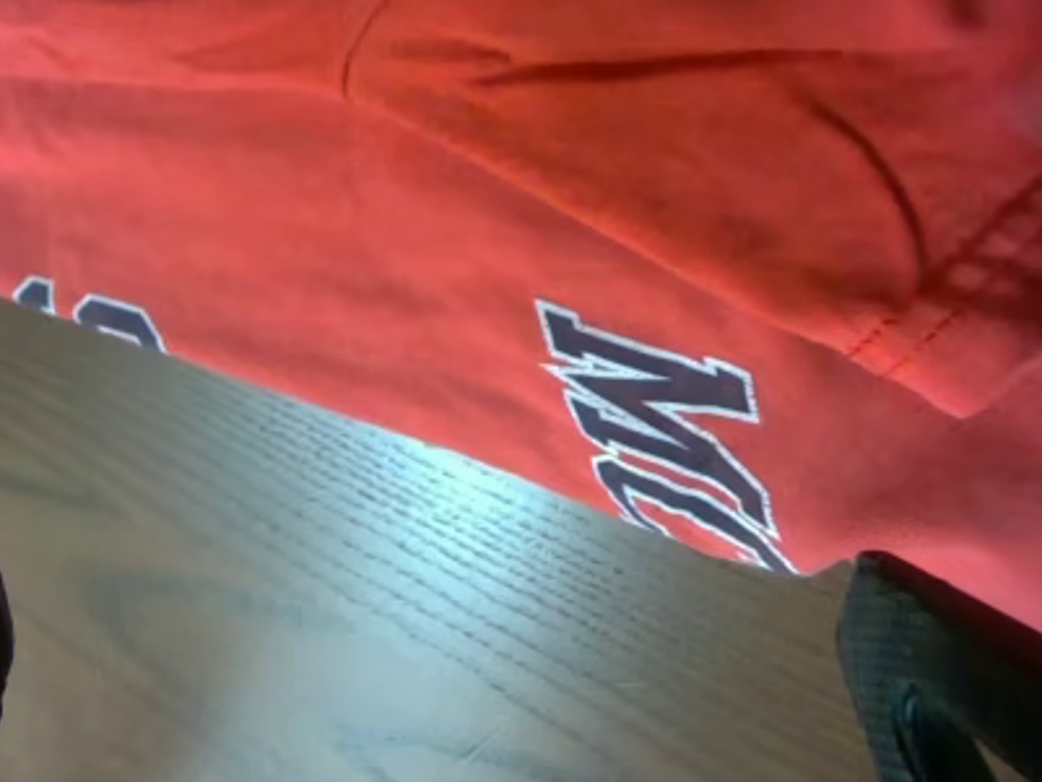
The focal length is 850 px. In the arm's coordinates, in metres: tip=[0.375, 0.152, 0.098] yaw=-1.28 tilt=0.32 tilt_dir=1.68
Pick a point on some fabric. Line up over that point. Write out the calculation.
Fabric: at (689, 172)
Going straight down, the gripper lands at: (554, 335)
Offset right in the picture ~ 0.022 m
Offset up in the picture ~ 0.036 m
Picture right, in the arm's axes = (cos(yaw), sin(yaw)) = (cos(-1.28), sin(-1.28)) = (0.287, -0.958)
Picture up, in the arm's axes = (-sin(yaw), cos(yaw)) = (0.958, 0.287)
Move = offset right * picture right + offset up * picture up = 0.022 * (0.287, -0.958) + 0.036 * (0.958, 0.287) = (0.041, -0.011) m
Target = tip + move = (0.375, 0.152) + (0.041, -0.011) = (0.416, 0.141) m
Length of the move = sqrt(0.041**2 + (-0.011)**2) = 0.042 m
Lined up already (within 0.02 m)? 0.042 >= 0.02, so no
